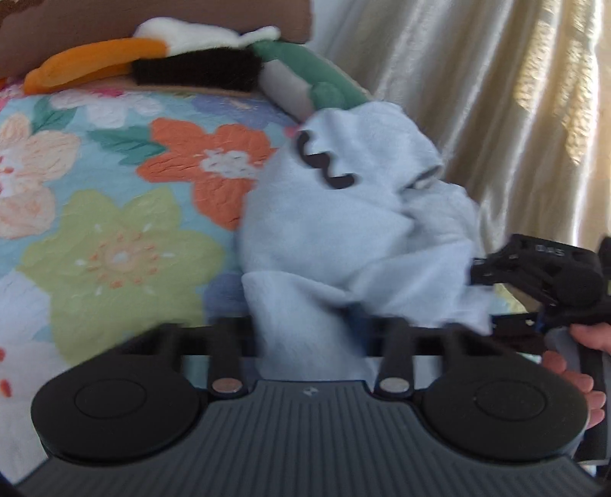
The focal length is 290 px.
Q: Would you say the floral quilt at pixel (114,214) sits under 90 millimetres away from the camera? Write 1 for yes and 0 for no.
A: 0
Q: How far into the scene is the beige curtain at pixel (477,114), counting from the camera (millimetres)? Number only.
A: 508
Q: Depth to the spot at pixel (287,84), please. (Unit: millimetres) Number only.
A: 357
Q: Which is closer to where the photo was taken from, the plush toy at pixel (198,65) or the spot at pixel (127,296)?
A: spot at pixel (127,296)
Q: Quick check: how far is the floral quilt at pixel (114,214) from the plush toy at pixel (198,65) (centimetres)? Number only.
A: 27
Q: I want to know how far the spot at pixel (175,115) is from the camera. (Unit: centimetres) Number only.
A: 27
